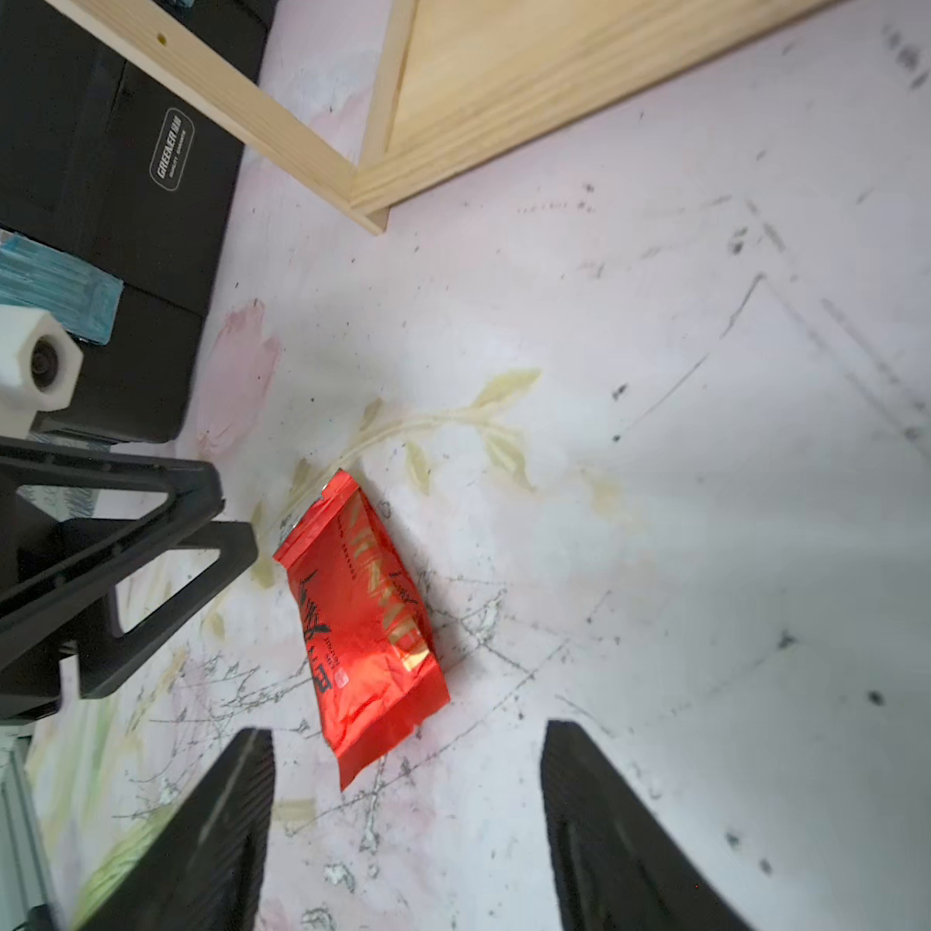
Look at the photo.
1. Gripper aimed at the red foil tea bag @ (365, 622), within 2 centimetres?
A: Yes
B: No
B
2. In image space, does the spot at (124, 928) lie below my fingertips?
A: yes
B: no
A
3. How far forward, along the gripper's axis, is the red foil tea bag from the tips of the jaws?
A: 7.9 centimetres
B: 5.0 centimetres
A
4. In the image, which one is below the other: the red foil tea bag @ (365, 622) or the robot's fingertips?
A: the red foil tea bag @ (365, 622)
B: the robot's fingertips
B
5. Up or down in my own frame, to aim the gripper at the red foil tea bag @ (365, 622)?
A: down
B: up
A
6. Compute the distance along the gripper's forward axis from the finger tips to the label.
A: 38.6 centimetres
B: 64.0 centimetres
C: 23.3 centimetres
A
